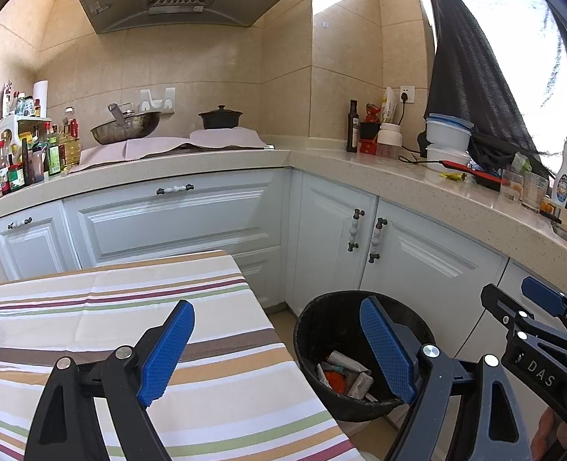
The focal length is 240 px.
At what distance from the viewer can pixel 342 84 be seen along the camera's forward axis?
895 mm

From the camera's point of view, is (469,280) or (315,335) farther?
(315,335)

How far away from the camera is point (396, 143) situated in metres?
0.866

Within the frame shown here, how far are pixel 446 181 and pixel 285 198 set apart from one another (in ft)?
1.900

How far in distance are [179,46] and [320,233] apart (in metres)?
1.207

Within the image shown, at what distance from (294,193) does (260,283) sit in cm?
41.0

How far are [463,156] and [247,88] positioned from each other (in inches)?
44.55

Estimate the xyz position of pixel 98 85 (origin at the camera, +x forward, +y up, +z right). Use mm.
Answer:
(769, 756, -930)

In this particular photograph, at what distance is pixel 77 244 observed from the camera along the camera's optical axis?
571 millimetres

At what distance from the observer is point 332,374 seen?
43.1 centimetres

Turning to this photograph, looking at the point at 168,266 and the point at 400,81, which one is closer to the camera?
the point at 168,266

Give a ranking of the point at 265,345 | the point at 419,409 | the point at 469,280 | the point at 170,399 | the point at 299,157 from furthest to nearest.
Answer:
the point at 299,157 → the point at 469,280 → the point at 265,345 → the point at 170,399 → the point at 419,409

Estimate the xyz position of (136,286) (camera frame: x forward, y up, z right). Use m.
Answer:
(0.360, -0.097, -0.263)

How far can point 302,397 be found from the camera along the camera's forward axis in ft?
0.676

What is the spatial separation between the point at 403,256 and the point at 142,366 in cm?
55.1

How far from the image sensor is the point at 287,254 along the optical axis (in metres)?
1.007

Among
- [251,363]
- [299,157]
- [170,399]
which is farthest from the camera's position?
[299,157]

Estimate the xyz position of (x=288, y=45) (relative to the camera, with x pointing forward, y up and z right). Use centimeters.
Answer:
(89.4, 88.9, 3.4)

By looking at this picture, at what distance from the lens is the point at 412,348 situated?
0.073m

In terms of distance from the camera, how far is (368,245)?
1.961 ft

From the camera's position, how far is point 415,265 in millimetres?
475

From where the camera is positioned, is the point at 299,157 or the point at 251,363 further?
the point at 299,157

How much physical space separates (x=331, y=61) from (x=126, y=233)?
1.045 metres
